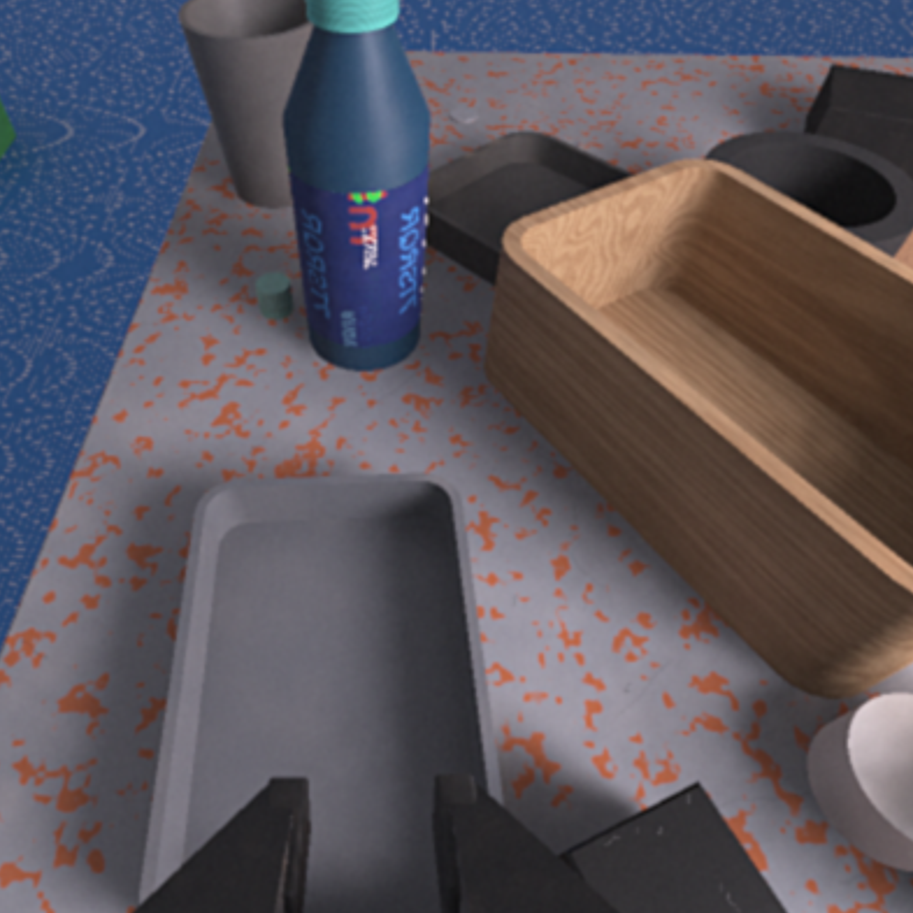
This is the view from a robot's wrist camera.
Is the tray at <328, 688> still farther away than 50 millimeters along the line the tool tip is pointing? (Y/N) Y
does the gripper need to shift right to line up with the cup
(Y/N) N
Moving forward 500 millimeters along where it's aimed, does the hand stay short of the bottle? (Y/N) N
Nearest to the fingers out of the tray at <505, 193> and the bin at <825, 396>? Nearer: the bin
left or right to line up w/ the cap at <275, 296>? I'm going with left.
